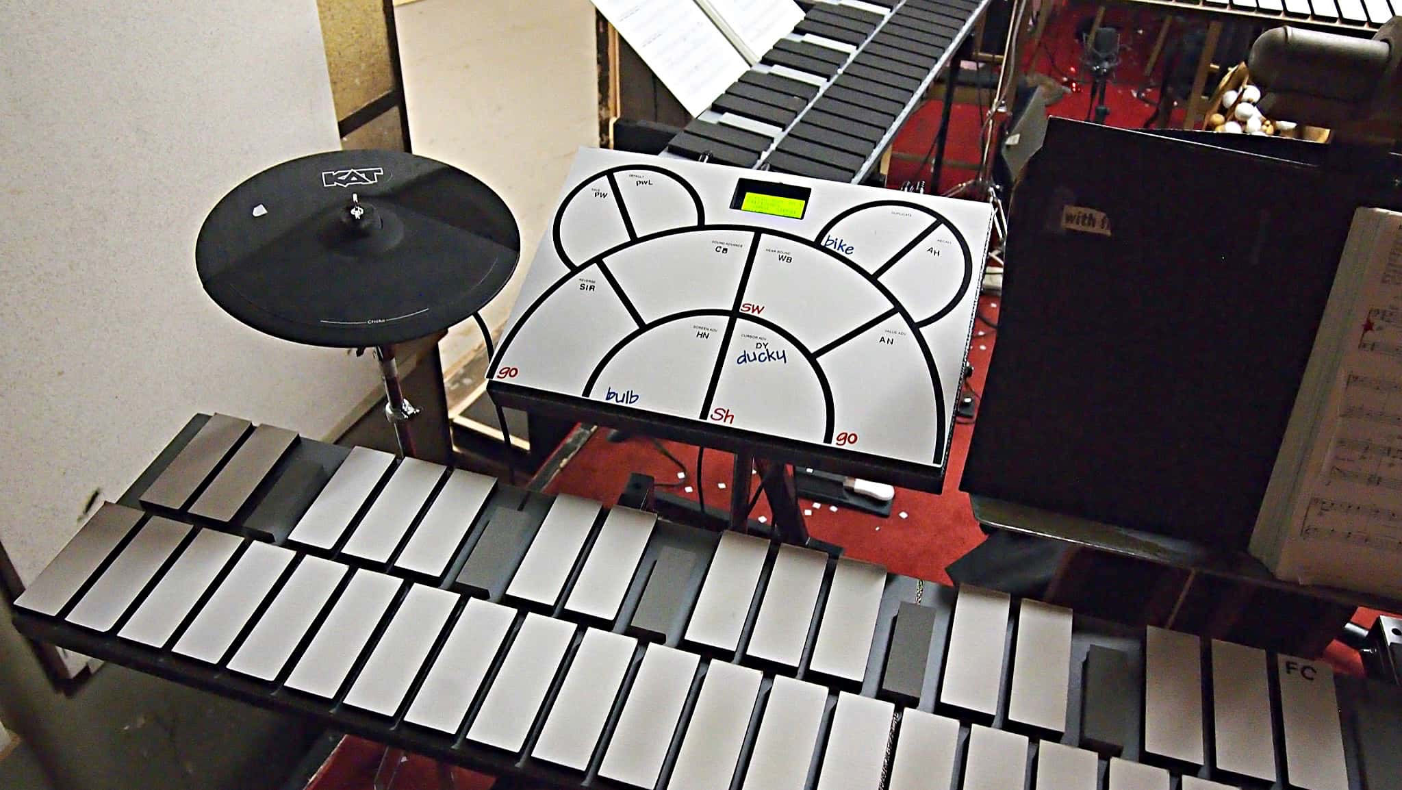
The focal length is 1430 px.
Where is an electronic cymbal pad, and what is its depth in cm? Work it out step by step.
Pixel: (358, 248)
Opposite edges: (195, 257), (517, 240)
Size in the image = √((517 − 195)² + (257 − 240)²) = 322 px
Actual size ≈ 30.4 cm
Depth = focal length × actual size / size in the image = 1430 × 30.4 / 322 = 135.0 cm
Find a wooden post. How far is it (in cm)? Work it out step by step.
Pixel: (1202, 74)
Opposite edges: (1188, 128), (1216, 21)
Size in the image = √((1216 − 1188)² + (128 − 21)²) = 111 px
Actual size ≈ 20.9 cm
Depth = focal length × actual size / size in the image = 1430 × 20.9 / 111 = 269.3 cm
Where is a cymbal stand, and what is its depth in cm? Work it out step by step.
Pixel: (396, 400)
Opposite edges: (383, 346), (410, 456)
Size in the image = √((410 − 383)² + (456 − 346)²) = 113 px
Actual size ≈ 11.7 cm
Depth = focal length × actual size / size in the image = 1430 × 11.7 / 113 = 148.1 cm
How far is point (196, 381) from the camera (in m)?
1.641
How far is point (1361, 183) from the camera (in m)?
1.173
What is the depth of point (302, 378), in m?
1.814
